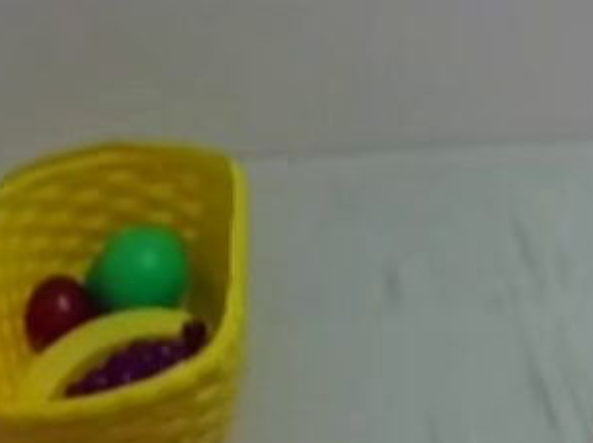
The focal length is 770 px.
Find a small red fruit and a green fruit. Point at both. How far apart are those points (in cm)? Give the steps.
Small red fruit: pixel (60, 308), depth ~ 46.7 cm
Green fruit: pixel (136, 276), depth ~ 47.1 cm
Difference across the image ~ 5.4 cm
Depth difference = 47.1 - 46.7 = 0.4 cm
Straight-line distance = sqrt(difference across the image**2 + depth difference**2) = sqrt(5.4**2 + 0.4**2) = 5.4 cm
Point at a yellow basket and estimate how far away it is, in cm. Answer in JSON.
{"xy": [119, 442], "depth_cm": 36.0}
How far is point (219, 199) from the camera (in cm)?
47.7
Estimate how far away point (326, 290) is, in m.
0.531
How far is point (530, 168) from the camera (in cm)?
61.4
